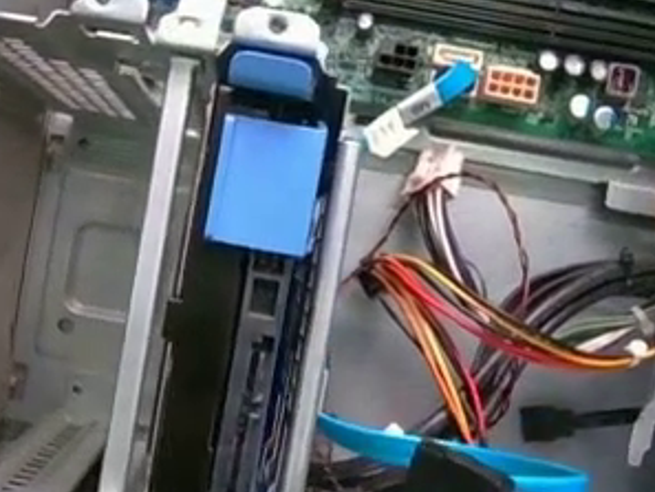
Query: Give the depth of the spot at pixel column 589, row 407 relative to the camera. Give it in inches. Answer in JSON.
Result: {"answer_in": 13.4}
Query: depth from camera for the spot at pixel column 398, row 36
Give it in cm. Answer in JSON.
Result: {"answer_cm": 32.0}
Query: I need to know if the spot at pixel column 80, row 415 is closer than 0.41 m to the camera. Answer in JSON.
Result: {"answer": true}
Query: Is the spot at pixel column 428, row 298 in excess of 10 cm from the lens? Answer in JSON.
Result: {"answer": true}
